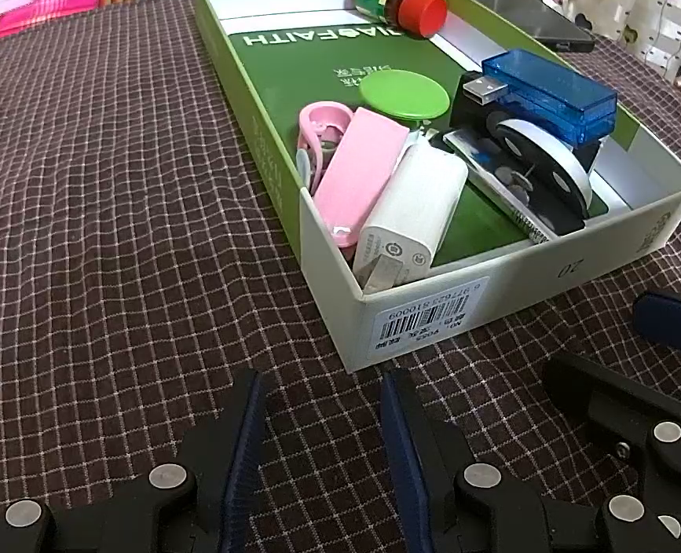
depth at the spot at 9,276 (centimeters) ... 13.9
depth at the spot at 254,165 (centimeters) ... 17.9
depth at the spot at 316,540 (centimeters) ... 10.0
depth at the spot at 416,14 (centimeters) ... 24.5
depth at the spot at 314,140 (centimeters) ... 15.0
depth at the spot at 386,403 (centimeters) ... 10.8
